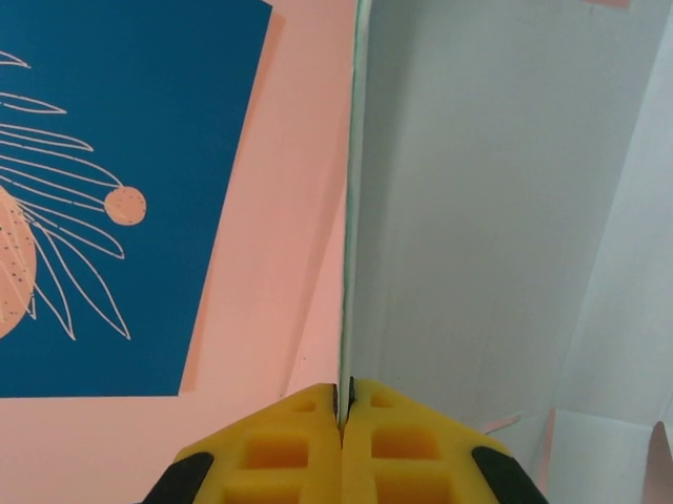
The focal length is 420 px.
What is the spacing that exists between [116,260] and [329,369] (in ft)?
0.777

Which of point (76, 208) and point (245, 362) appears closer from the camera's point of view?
point (76, 208)

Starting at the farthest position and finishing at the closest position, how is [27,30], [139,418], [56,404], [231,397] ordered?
[231,397], [139,418], [56,404], [27,30]

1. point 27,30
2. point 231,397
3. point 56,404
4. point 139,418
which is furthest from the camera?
point 231,397

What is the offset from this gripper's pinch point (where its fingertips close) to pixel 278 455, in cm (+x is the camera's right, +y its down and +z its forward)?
(-1.2, 0.1, -2.1)

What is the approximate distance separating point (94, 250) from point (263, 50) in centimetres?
25.4

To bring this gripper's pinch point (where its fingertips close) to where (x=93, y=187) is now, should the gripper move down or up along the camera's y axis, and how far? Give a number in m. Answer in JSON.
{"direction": "up", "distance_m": 0.092}

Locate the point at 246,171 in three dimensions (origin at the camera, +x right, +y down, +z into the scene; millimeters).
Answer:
(-95, -84, 433)

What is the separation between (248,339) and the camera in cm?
47.3

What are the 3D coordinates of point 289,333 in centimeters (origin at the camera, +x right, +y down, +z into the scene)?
(-5.7, 9.9, 49.8)

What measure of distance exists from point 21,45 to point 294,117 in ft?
0.782

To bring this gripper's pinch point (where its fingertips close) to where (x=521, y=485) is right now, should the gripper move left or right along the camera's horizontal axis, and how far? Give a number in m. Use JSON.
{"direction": "right", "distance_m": 0.023}

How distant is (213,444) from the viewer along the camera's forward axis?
6.6 cm

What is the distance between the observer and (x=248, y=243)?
1.477 feet

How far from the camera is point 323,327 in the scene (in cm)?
46.2

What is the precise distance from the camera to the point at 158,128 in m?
0.382

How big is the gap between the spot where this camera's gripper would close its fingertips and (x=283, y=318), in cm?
40.4

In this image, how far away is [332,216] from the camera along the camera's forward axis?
0.493 m

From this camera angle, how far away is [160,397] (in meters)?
0.435

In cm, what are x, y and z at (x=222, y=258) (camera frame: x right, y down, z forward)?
(-12.2, 0.8, 43.9)

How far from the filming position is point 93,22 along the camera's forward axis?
342 mm

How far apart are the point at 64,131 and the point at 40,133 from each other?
0.057ft

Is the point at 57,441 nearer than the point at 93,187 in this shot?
No

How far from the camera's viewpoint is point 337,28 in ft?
1.474

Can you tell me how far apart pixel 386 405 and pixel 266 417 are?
0.074ft

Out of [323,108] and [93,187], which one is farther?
[323,108]

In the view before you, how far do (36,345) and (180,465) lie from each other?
398 millimetres
